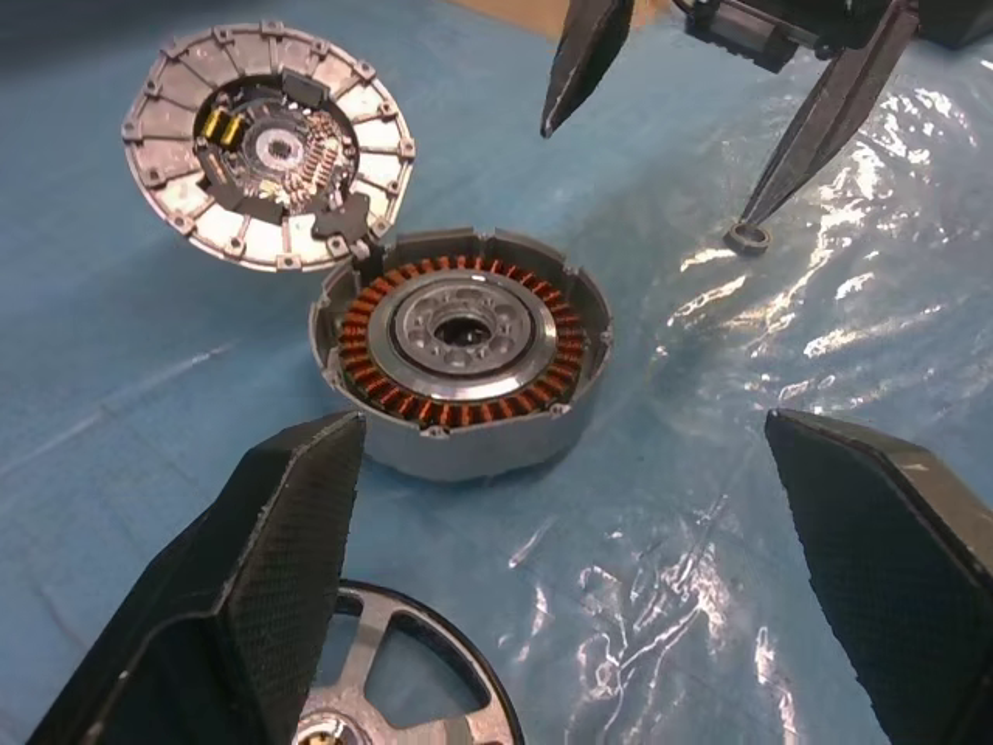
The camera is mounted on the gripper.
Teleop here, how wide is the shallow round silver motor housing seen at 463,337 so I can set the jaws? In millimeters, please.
About 89 mm
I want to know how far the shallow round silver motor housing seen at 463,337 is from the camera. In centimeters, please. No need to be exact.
About 20 cm
